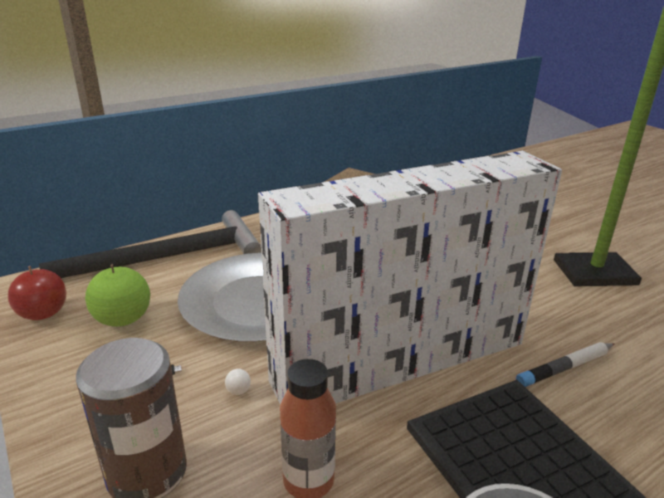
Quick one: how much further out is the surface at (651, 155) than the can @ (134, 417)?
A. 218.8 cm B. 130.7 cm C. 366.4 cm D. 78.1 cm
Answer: D
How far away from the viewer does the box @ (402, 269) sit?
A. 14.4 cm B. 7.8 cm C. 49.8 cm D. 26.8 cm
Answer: C
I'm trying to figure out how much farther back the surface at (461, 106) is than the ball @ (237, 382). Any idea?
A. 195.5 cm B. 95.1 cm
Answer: B
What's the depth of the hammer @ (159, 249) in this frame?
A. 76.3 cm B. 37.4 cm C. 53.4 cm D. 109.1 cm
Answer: A
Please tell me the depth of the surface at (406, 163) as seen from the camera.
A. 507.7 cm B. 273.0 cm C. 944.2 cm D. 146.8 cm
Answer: D
